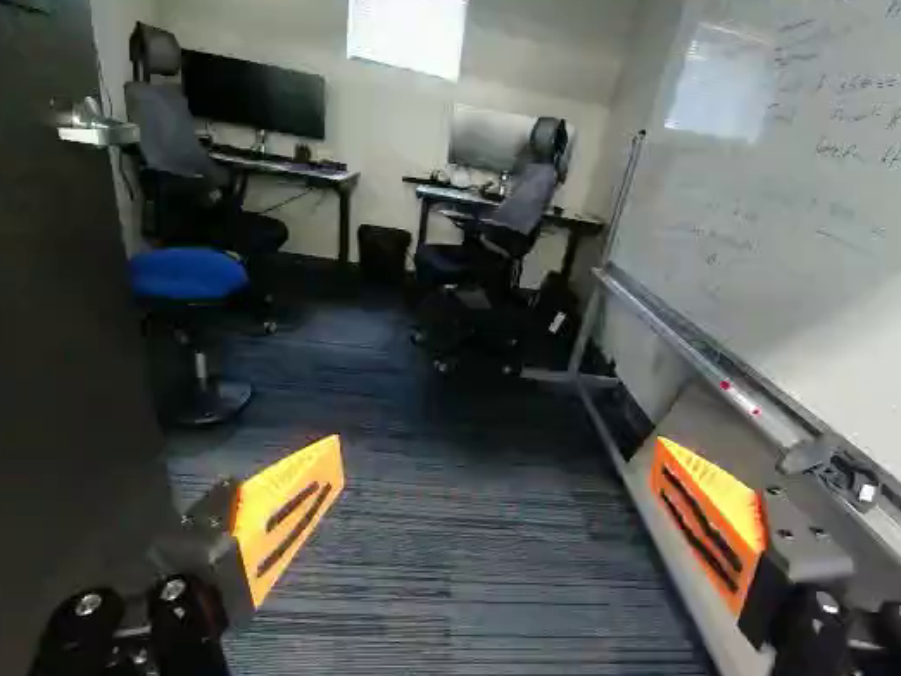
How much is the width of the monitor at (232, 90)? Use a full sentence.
In reality, the monitor at (232, 90) is 0.36 metres wide.
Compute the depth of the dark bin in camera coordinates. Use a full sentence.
From where the picture was taken, the dark bin is about 2.93 metres away.
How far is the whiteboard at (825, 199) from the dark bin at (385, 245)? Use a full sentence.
The dark bin at (385, 245) lies at a distance from the whiteboard at (825, 199) of about 2.57 metres.
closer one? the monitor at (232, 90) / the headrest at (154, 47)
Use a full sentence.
Checking the monitor at (232, 90) against the headrest at (154, 47), the one with less depth is the headrest.
